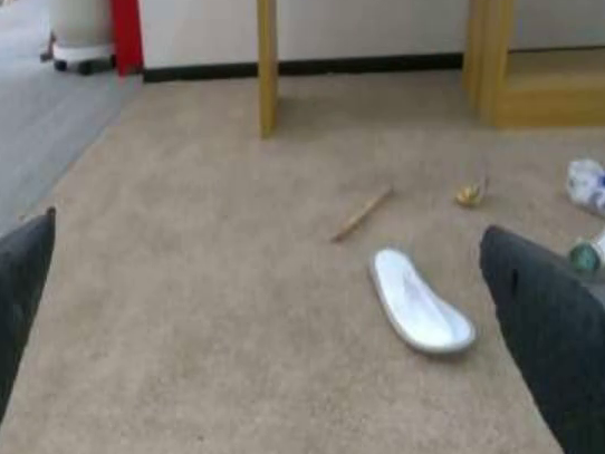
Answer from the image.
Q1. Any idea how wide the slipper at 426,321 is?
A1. 8.4 cm

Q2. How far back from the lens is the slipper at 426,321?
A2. 84.1 cm

